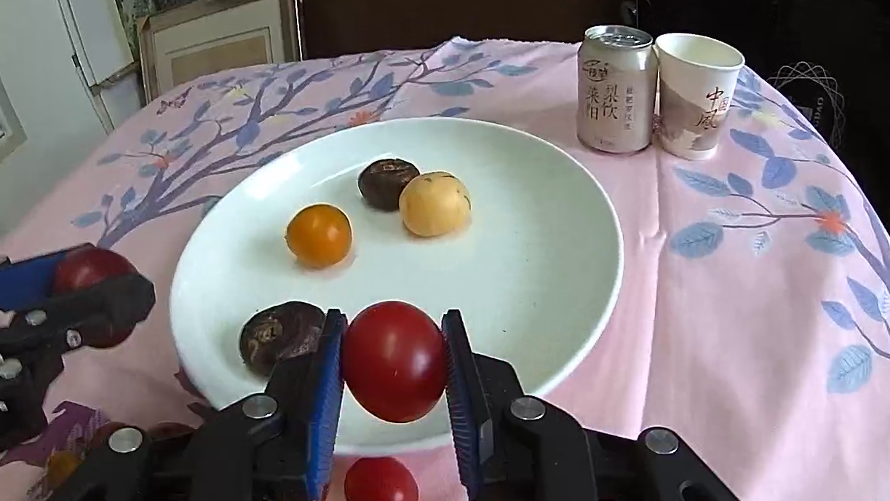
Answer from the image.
> A scanner reads this picture one horizontal line at a time, beginning with the top line. Which of the cherry tomato located at (317,231) or the paper cup does it reach first?
the paper cup
> Suppose two copies of the paper cup slid sideways at the same speed in opposite directions. Which way, left or right, is the one that exits the photo first going?
right
> After releasing the paper cup, which way in the camera image should the wrist move to get to the cherry tomato located at (317,231), left or right?
left
> Pulling a blind down over this picture from the top, which disappears first: the red tomato located at (394,349) or the paper cup?
the paper cup
> If the red tomato located at (394,349) and the paper cup swapped places, would the red tomato located at (394,349) end up closer to the camera than it is now?
no
